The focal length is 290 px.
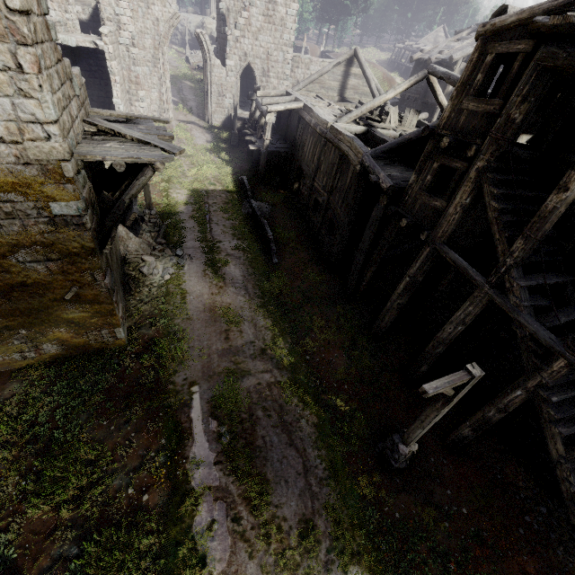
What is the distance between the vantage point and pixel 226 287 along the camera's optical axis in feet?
43.7

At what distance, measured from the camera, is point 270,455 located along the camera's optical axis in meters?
8.53

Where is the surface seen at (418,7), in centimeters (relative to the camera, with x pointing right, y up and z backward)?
(2774, 5938, -6100)

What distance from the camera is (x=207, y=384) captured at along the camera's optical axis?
32.2 feet

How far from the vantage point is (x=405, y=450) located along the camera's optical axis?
26.9 ft

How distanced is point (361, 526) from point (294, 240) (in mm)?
13380

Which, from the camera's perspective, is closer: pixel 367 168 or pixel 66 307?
pixel 66 307

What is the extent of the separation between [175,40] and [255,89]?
4587 centimetres

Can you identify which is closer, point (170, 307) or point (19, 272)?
point (19, 272)

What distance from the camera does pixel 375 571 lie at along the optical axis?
277 inches

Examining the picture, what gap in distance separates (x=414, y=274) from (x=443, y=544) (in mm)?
7883

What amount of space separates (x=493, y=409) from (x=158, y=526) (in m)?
9.43

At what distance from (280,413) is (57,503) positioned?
6218 millimetres

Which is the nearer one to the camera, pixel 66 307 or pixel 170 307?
pixel 66 307

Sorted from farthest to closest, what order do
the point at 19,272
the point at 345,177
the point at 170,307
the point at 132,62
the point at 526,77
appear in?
the point at 132,62 > the point at 345,177 > the point at 170,307 > the point at 19,272 > the point at 526,77

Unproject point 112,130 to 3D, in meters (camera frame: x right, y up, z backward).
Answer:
(-5.19, 4.66, -8.55)

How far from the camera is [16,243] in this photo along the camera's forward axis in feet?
23.2

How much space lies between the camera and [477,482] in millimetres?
8844

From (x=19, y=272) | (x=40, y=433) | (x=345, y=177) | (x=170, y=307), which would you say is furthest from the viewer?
(x=345, y=177)

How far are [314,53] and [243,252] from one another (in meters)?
49.4

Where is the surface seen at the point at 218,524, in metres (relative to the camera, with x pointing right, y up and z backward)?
(-1.72, -5.91, -7.18)

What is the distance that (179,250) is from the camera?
1461cm

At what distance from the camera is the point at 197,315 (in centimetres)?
1188
